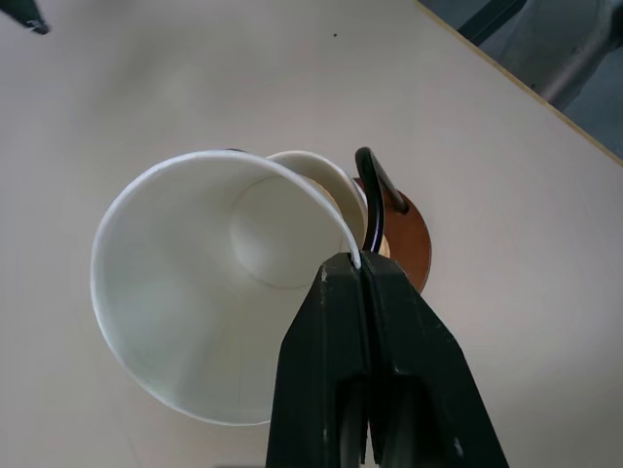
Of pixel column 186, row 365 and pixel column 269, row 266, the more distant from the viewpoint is pixel column 269, row 266.
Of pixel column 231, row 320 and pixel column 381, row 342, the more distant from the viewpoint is pixel column 231, row 320.
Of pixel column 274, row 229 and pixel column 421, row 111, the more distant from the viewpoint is pixel column 421, row 111.
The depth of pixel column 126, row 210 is 100 mm.
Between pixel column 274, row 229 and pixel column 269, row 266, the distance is 17 mm.
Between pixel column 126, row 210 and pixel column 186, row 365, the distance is 50 mm.
